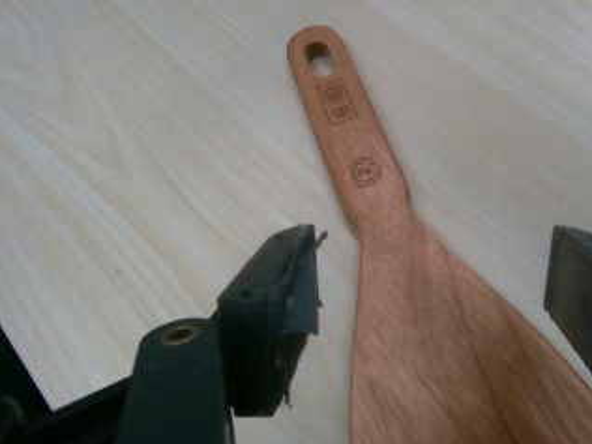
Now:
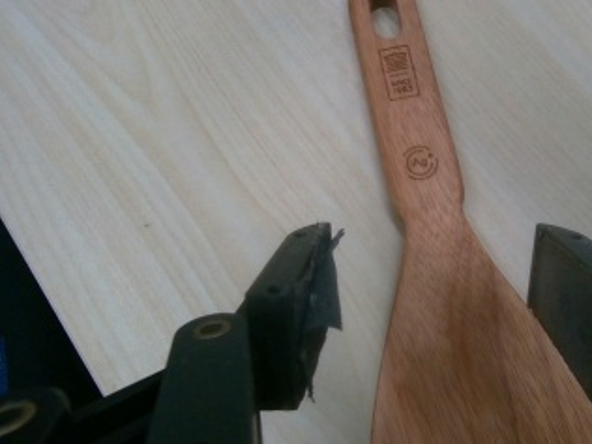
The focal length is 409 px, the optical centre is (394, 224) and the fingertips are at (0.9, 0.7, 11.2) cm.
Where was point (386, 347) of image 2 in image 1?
[355, 345]
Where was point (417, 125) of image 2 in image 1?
[358, 141]
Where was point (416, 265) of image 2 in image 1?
[373, 262]
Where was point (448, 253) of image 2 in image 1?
[402, 246]
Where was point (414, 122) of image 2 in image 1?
[355, 139]
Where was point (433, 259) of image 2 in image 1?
[389, 254]
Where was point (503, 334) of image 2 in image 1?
[467, 314]
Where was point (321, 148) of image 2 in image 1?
[276, 178]
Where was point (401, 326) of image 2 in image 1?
[367, 323]
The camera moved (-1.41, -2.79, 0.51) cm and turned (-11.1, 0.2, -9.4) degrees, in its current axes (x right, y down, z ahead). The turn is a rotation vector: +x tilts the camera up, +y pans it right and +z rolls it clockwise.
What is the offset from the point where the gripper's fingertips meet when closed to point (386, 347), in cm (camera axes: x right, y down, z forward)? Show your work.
In image 1: (355, 345)
Lens distortion: small
Without the rotation = (355, 345) rotated by (11.1, -0.2, 9.4) degrees = (343, 255)
Disparity in y = 255 − 347 = -92 px
Pixels from centre = 255 − 224 = 31 px
Depth = (focal length × move down − pixels from centre × move ahead) / disparity = (409 × (-2.79) − 31 × 0.51) / (-92) = (-1141.11 − 15.81) / (-92) = -1156.92 / (-92) = 12.6 cm
Right of the camera = (x − centre x) × depth / focal length = (386 − 394) × 12.6 / 409 = -0.2 cm
Down from the camera = (y − centre y) × depth / focal length = (347 − 224) × 12.6 / 409 = 3.8 cm
From the fingertips = (right, down, depth) − fingertips = (-0.2, 3.8, 12.6) − (0.9, 0.7, 11.2) = (-1.1, 3.1, 1.4) cm
Is that point where the fingertips would close? no
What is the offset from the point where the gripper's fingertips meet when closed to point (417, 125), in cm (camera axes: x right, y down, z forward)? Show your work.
In image 1: (358, 141)
Lens distortion: small
Without the rotation = (358, 141) rotated by (11.1, -0.2, 9.4) degrees = (376, 49)
Disparity in y = 49 − 125 = -76 px
Pixels from centre = 49 − 224 = -175 px
Depth = (focal length × move down − pixels from centre × move ahead) / disparity = (409 × (-2.79) − (-175) × 0.51) / (-76) = (-1141.11 − (-89.25)) / (-76) = -1051.86 / (-76) = 13.8 cm
Right of the camera = (x − centre x) × depth / focal length = (417 − 394) × 13.8 / 409 = 0.8 cm
Down from the camera = (y − centre y) × depth / focal length = (125 − 224) × 13.8 / 409 = -3.3 cm
From the fingertips = (right, down, depth) − fingertips = (0.8, -3.3, 13.8) − (0.9, 0.7, 11.2) = (-0.1, -4.0, 2.6) cm
Is that point where the fingertips would close? no
